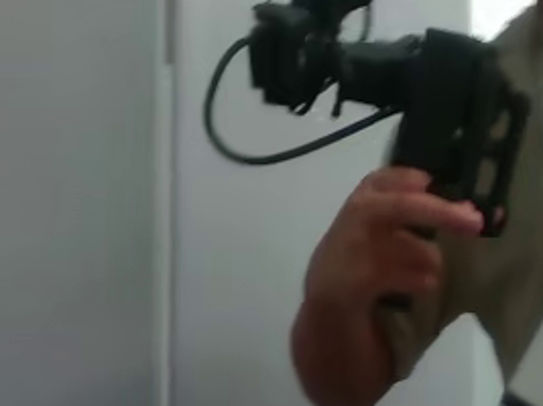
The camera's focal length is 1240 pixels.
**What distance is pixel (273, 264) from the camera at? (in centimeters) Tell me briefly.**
Looking through the camera, pixel (273, 264) is about 134.2 cm away.

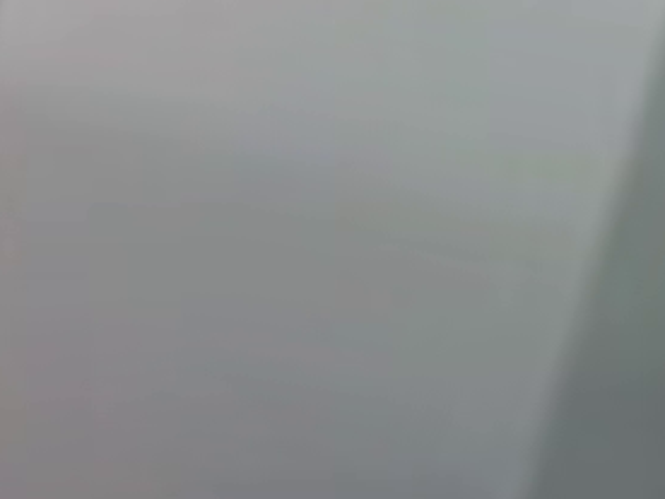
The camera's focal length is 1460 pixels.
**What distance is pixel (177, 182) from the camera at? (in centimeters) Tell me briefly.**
Looking through the camera, pixel (177, 182) is about 87.2 cm away.

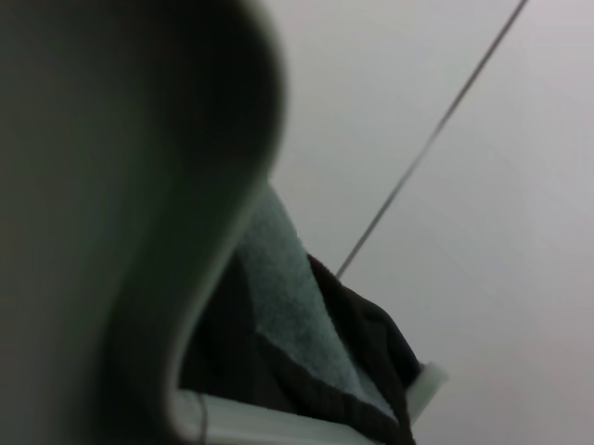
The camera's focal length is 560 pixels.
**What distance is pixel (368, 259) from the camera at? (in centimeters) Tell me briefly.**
Looking through the camera, pixel (368, 259) is about 44.6 cm away.

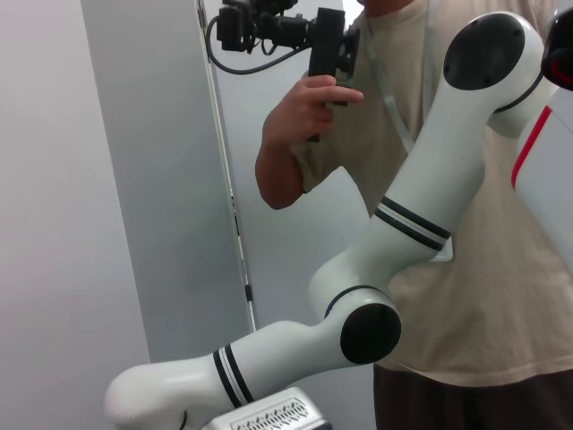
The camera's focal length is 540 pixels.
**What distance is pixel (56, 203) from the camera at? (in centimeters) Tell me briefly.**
Looking through the camera, pixel (56, 203) is about 73.2 cm away.

